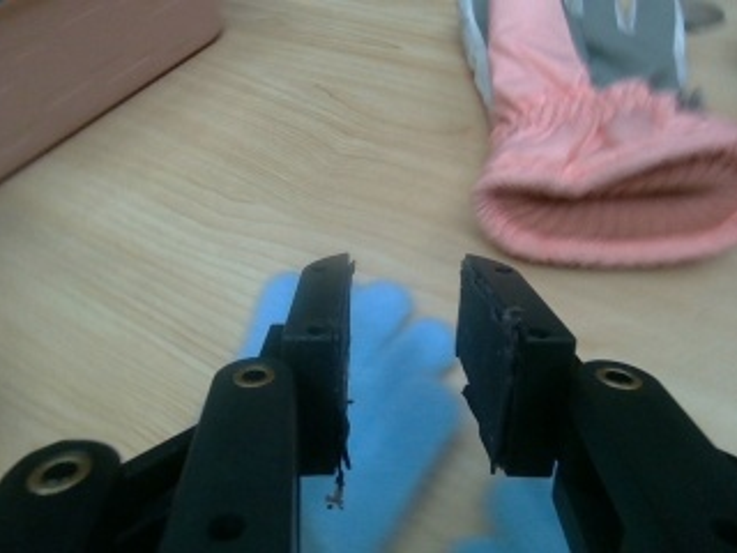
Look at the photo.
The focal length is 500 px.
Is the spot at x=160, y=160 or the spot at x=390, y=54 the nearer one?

the spot at x=160, y=160

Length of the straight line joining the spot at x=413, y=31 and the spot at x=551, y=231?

0.202 m

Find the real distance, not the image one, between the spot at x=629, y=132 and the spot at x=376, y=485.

0.146 m

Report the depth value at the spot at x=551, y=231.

0.190 m

